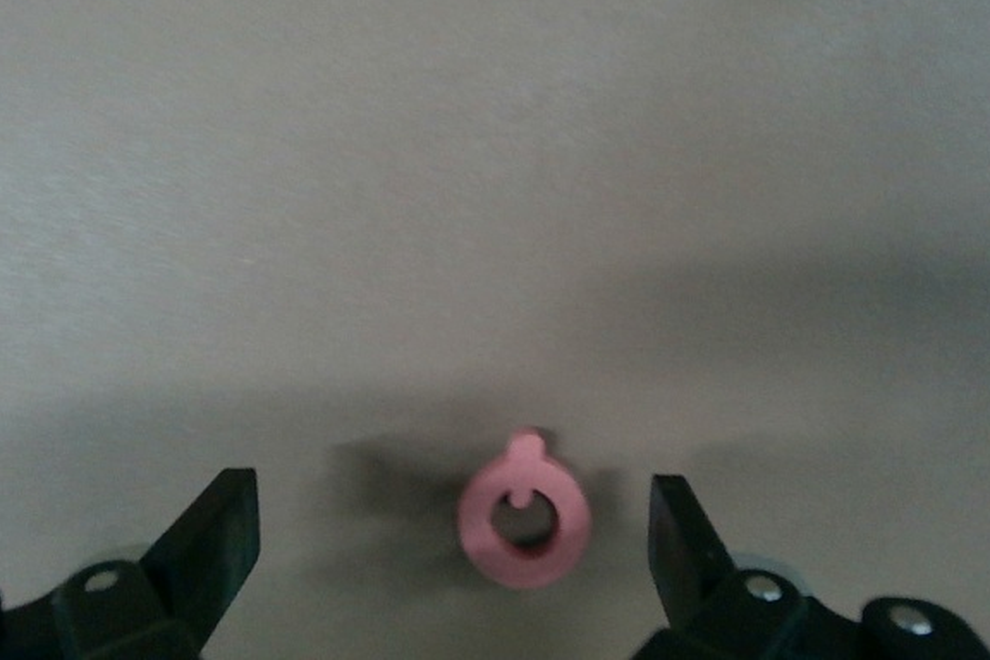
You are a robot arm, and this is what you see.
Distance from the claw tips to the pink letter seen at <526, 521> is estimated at 2.0 cm.
